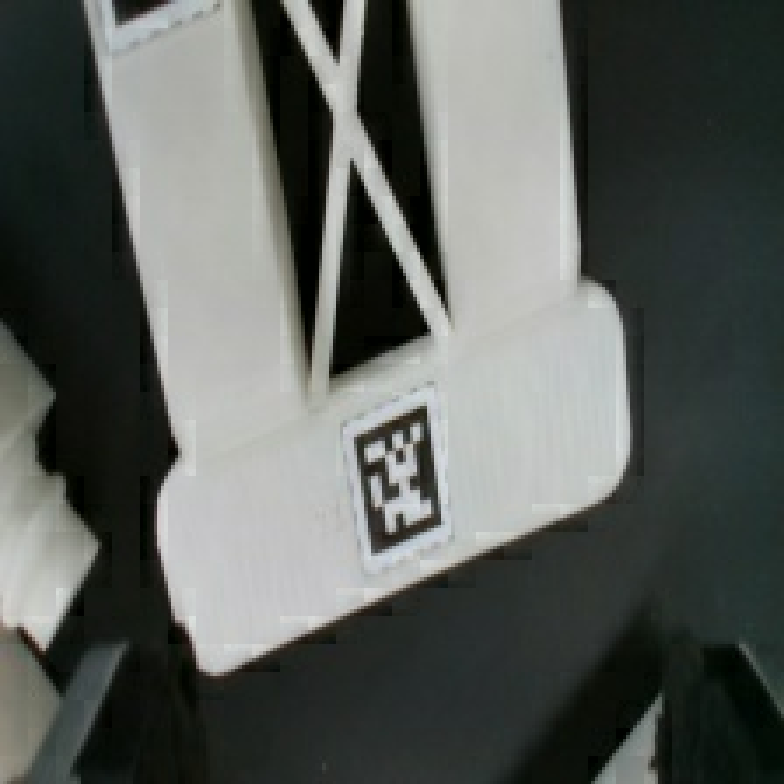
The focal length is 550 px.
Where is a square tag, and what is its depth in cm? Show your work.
Location: (397, 453)
Edge pixels: (350, 487), (443, 473)
Size in the image = √((443 - 350)² + (487 - 473)²) = 94 px
Actual size ≈ 2.5 cm
Depth = focal length · actual size / size in the image = 550 · 2.5 / 94 = 14.6 cm
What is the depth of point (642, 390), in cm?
17.1
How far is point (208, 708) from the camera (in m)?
0.175
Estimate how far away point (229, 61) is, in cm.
12.2
